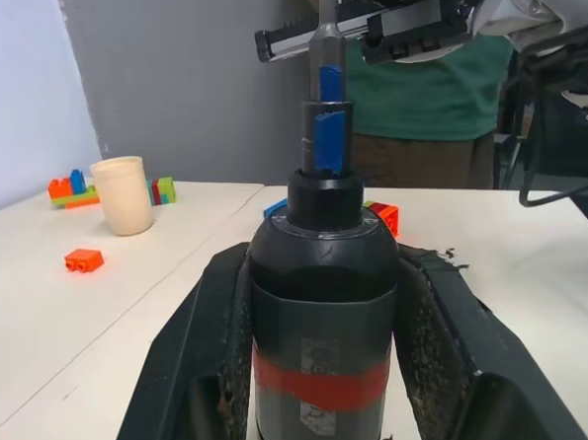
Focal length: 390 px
the spot at pixel (42, 64) depth: 717 millimetres
distance the spot at pixel (424, 427) to the spot at pixel (314, 126): 60 millimetres
camera-nearest of the spot at pixel (516, 33) and the spot at pixel (349, 375): the spot at pixel (349, 375)
